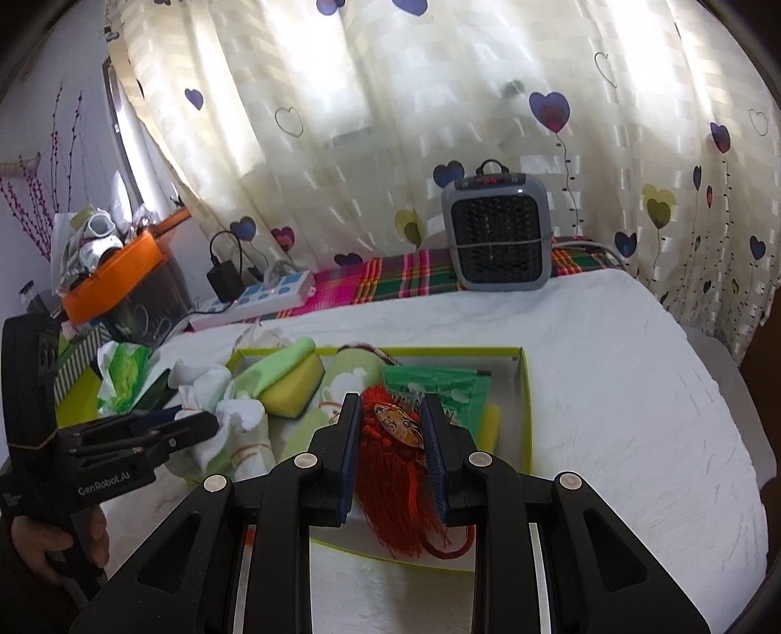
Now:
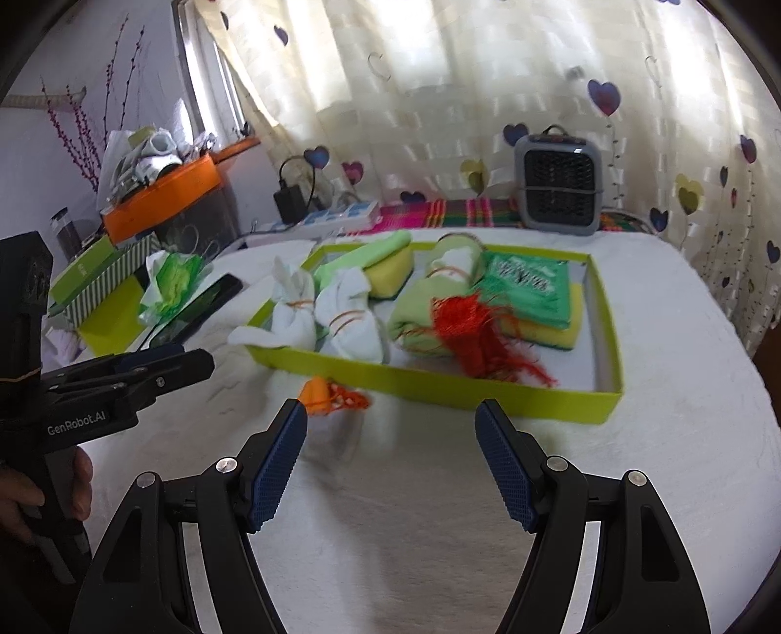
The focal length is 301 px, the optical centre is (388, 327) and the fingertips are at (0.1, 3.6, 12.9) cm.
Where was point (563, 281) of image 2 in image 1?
[478, 404]
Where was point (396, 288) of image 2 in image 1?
[301, 406]
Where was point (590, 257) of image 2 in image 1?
[522, 350]
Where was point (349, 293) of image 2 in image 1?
[243, 427]
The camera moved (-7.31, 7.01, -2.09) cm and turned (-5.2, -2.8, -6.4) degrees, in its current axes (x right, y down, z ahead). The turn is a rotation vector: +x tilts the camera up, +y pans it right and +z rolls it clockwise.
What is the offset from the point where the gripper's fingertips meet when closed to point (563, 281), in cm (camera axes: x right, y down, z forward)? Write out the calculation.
Match in image 1: (478, 404)
Lens distortion: too large to triangulate
Depth by eye ≈ 19.1 cm
Right of the camera ≈ 12.8 cm
Down from the camera ≈ -3.3 cm
Offset = (right, down, depth) - fingertips = (12.8, -3.3, 19.1) - (0.1, 3.6, 12.9) = (12.7, -6.9, 6.2) cm
Would the fingertips close on that exact spot? no
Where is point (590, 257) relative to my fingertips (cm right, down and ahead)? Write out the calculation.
Match in image 1: (522, 350)
Lens distortion: too large to triangulate
Depth by eye ≈ 21.1 cm
Right of the camera ≈ 17.4 cm
Down from the camera ≈ -6.0 cm
Offset = (right, down, depth) - fingertips = (17.4, -6.0, 21.1) - (0.1, 3.6, 12.9) = (17.3, -9.6, 8.2) cm
Would the fingertips close on that exact spot? no
